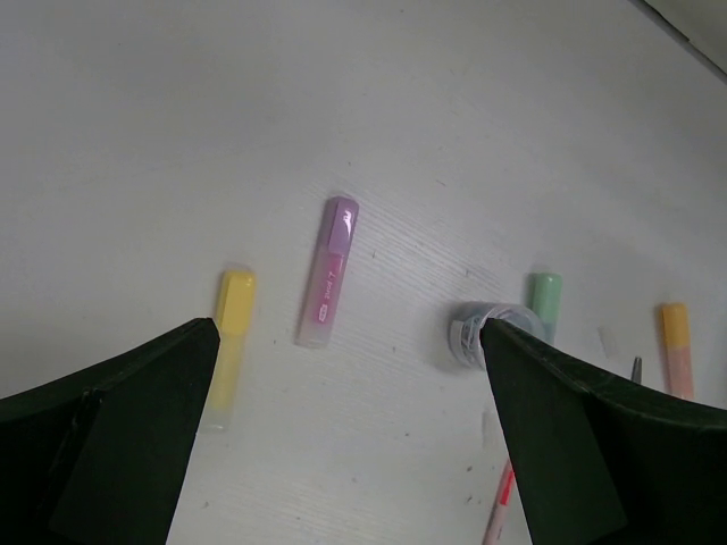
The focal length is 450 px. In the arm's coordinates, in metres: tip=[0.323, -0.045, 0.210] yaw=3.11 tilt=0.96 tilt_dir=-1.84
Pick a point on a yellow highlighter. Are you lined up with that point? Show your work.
Yellow highlighter: at (235, 301)
Spot straight below the gripper: (277, 309)
Gap right in the picture ~ -0.031 m
Gap up in the picture ~ 0.007 m
Picture right, in the arm's axes = (cos(yaw), sin(yaw)) = (cos(3.11), sin(3.11)) = (-1.000, 0.032)
Picture up, in the arm's axes = (-sin(yaw), cos(yaw)) = (-0.032, -1.000)
Move = gap right * picture right + gap up * picture up = -0.031 * (-1.000, 0.032) + 0.007 * (-0.032, -1.000) = (0.031, -0.008) m
Goal = tip + move = (0.323, -0.045) + (0.031, -0.008) = (0.354, -0.053) m
Length of the move = sqrt(0.031**2 + (-0.008)**2) = 0.032 m
Lined up (within 0.02 m)? 0.032 >= 0.02, so no
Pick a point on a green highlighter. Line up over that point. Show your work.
Green highlighter: at (549, 284)
Spot straight below the gripper: (277, 309)
Gap right in the picture ~ 0.239 m
Gap up in the picture ~ 0.018 m
Picture right, in the arm's axes = (cos(yaw), sin(yaw)) = (cos(3.11), sin(3.11)) = (-1.000, 0.032)
Picture up, in the arm's axes = (-sin(yaw), cos(yaw)) = (-0.032, -1.000)
Move = gap right * picture right + gap up * picture up = 0.239 * (-1.000, 0.032) + 0.018 * (-0.032, -1.000) = (-0.240, -0.010) m
Goal = tip + move = (0.323, -0.045) + (-0.240, -0.010) = (0.083, -0.055) m
Length of the move = sqrt((-0.240)**2 + (-0.010)**2) = 0.240 m
Lined up to begin with (within 0.02 m)? 0.240 >= 0.02, so no
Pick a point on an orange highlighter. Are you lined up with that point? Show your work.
Orange highlighter: at (675, 315)
Spot straight below the gripper: (277, 309)
Gap right in the picture ~ 0.395 m
Gap up in the picture ~ -0.014 m
Picture right, in the arm's axes = (cos(yaw), sin(yaw)) = (cos(3.11), sin(3.11)) = (-1.000, 0.032)
Picture up, in the arm's axes = (-sin(yaw), cos(yaw)) = (-0.032, -1.000)
Move = gap right * picture right + gap up * picture up = 0.395 * (-1.000, 0.032) + (-0.014) * (-0.032, -1.000) = (-0.395, 0.027) m
Goal = tip + move = (0.323, -0.045) + (-0.395, 0.027) = (-0.072, -0.018) m
Length of the move = sqrt((-0.395)**2 + 0.027**2) = 0.396 m
Lined up (within 0.02 m)? 0.396 >= 0.02, so no
